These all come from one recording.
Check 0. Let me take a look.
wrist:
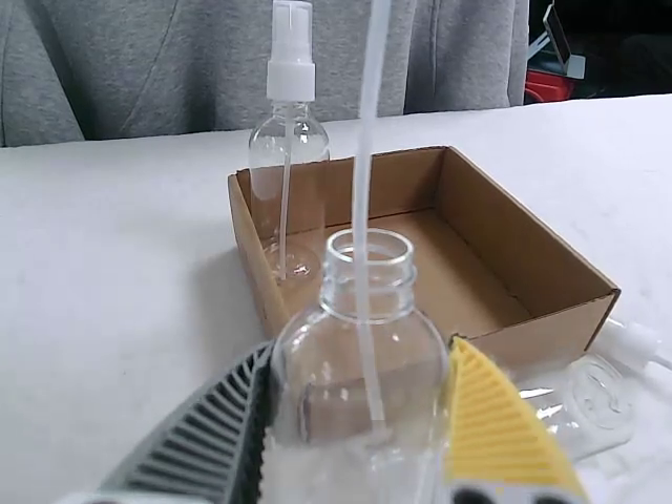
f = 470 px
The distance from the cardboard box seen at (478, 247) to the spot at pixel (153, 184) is 257 mm.
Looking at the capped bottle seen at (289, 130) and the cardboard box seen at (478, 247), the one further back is the cardboard box.
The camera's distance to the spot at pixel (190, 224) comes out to 343 mm.
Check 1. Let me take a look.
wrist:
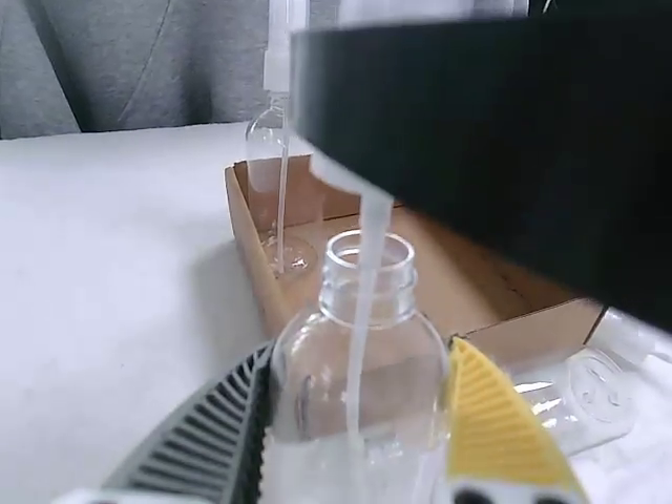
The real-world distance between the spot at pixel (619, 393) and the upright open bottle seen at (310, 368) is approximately 196 mm.
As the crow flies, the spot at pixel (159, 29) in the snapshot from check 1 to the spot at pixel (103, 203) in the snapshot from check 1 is 175 mm.
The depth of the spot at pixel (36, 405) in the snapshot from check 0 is 230 mm.
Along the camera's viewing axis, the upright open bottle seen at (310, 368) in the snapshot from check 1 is 95 mm out.
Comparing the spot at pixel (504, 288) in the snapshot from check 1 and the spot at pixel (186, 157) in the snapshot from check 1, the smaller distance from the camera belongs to the spot at pixel (504, 288) in the snapshot from check 1.
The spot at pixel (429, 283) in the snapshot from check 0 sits 306 mm from the camera.
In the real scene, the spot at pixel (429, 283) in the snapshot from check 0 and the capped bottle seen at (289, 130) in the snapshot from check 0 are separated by 135 mm, point to point.
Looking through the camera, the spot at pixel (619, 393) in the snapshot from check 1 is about 226 mm away.
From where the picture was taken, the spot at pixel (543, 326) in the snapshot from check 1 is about 217 mm away.
